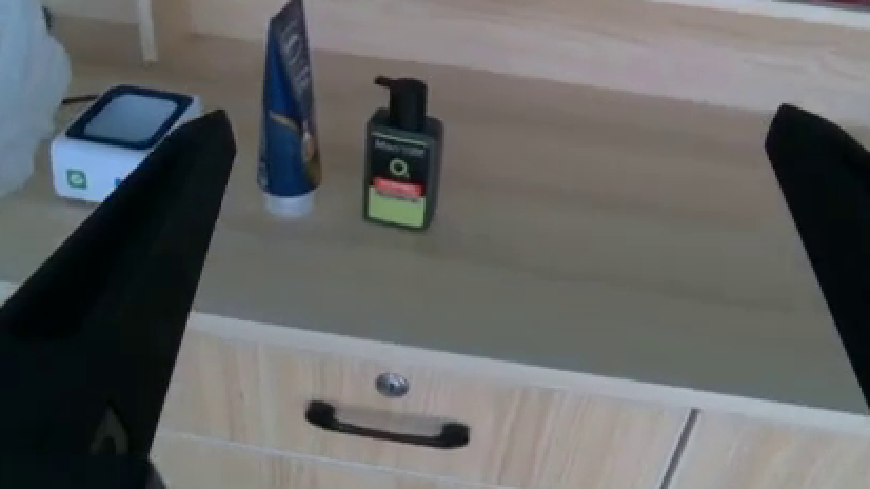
Estimate the distance between the camera and the dark pump bottle at (403, 150). Report lengths in cm. Return JSON.
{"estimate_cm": 56.5}

Tell me if the dark pump bottle at (403, 150) would slide into a 10 centimetres opening without touching the sides. Return JSON.
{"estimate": true}

